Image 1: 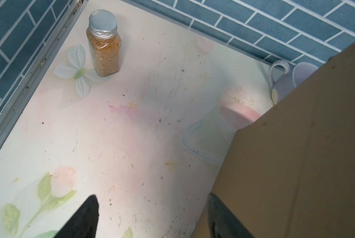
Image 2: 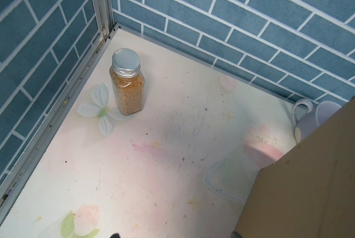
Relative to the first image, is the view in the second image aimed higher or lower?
Higher
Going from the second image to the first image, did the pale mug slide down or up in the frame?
Up
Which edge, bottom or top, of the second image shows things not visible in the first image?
Top
